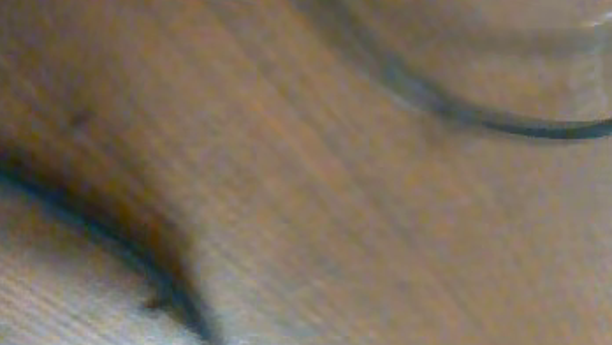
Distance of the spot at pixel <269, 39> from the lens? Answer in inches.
4
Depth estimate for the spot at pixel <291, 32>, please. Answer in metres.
0.10
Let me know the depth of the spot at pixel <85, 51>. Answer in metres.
0.09
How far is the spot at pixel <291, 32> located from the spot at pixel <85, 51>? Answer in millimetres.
32
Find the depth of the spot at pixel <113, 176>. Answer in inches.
4
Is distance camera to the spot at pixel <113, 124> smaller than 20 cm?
yes
